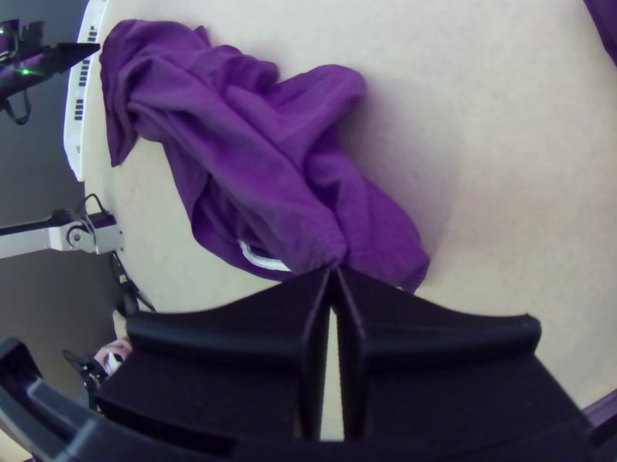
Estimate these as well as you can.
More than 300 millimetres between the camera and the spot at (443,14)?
no
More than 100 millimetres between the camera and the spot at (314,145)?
yes
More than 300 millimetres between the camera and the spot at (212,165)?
no
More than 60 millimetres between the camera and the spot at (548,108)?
yes
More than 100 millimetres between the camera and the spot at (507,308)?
yes
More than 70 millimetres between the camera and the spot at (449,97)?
yes
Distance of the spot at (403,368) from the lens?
approximately 40 millimetres
